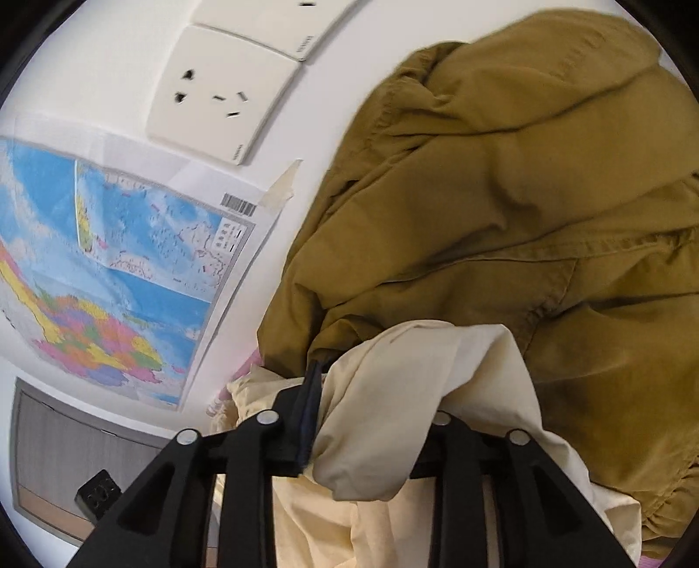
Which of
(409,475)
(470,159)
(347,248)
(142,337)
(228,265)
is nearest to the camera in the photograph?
(409,475)

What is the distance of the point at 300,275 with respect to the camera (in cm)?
17.8

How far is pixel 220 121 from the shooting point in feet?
0.42

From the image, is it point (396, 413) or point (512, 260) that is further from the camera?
point (512, 260)

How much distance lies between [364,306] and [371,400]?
0.09m

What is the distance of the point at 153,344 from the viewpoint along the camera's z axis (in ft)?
1.15

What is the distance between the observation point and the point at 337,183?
0.543 ft

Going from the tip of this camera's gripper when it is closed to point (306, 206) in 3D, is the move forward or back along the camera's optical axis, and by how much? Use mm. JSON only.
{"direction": "forward", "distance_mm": 69}

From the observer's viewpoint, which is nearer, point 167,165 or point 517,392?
point 517,392

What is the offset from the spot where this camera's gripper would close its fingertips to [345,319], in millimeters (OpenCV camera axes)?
(-5, -24, 43)

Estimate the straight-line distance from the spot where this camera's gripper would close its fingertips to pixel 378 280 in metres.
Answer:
0.05

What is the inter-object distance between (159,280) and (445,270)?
284 millimetres

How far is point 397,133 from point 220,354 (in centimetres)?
39.6

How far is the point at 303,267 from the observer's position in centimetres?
17.7

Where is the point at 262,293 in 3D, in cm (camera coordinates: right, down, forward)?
(-9.8, -0.6, 28.1)

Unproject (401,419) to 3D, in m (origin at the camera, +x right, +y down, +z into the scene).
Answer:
(0.015, 0.036, 0.073)

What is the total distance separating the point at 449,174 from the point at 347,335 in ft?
0.38

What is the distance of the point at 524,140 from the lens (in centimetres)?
9.0

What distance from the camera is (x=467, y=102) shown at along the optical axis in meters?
0.10

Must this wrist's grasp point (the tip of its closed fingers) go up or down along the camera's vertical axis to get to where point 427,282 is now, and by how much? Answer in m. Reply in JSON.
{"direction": "up", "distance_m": 0.045}

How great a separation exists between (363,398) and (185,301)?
284 mm

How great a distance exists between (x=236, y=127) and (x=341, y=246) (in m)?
0.11

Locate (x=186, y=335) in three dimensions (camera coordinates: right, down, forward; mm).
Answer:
(-244, 54, 337)

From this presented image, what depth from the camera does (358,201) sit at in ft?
0.48

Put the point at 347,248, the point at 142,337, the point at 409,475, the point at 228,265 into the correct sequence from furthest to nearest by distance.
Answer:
the point at 142,337
the point at 228,265
the point at 347,248
the point at 409,475

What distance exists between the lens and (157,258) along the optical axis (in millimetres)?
216
